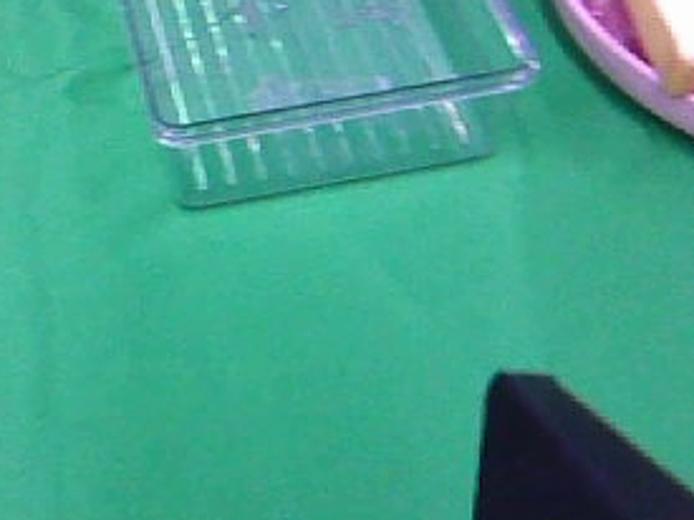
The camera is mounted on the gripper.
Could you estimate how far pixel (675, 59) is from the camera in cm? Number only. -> 44.0
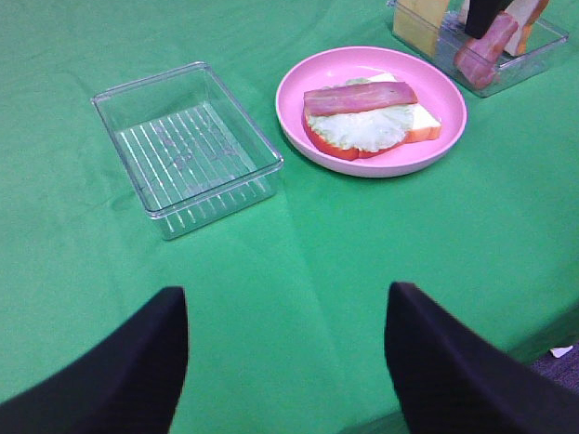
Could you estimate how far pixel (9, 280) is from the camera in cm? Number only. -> 40.3
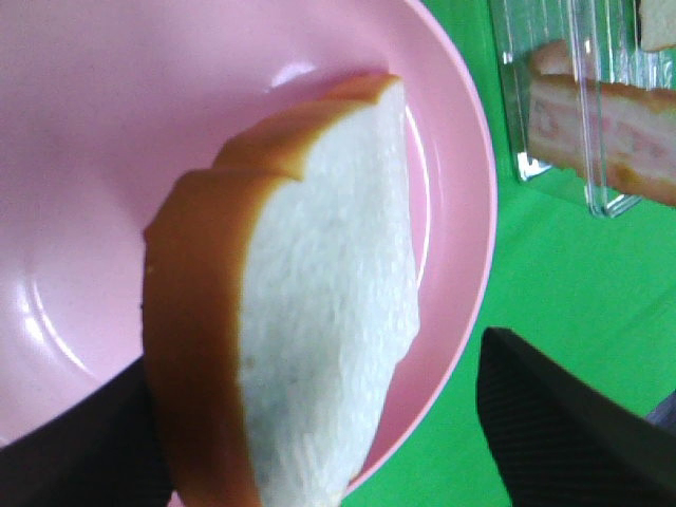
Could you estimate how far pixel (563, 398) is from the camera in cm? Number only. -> 8.6
